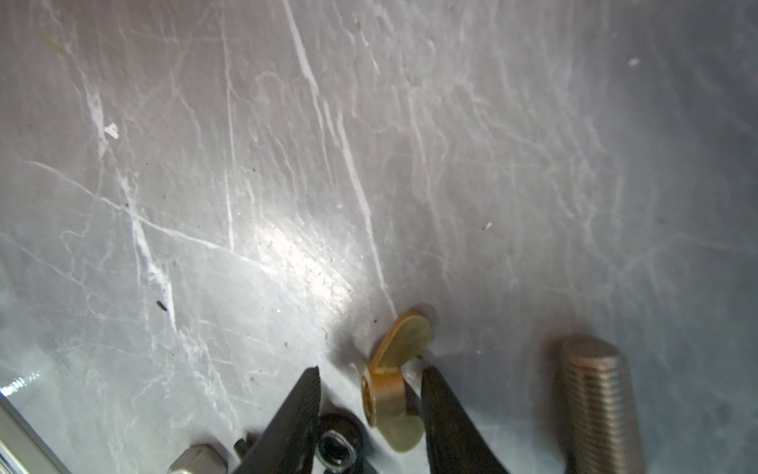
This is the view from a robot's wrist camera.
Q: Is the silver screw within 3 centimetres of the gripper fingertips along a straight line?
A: nope
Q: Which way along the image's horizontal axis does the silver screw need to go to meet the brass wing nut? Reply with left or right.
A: left
